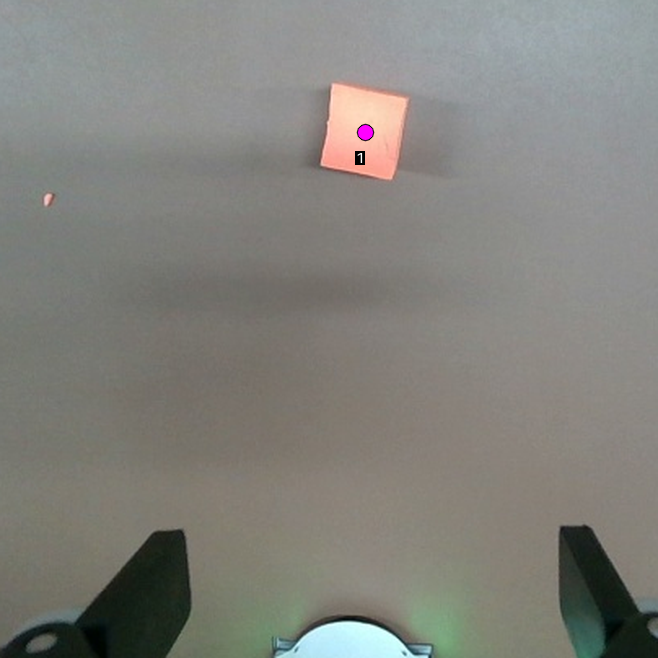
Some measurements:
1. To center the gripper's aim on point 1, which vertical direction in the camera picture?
up
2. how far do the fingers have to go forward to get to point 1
34 cm
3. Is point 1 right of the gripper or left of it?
left
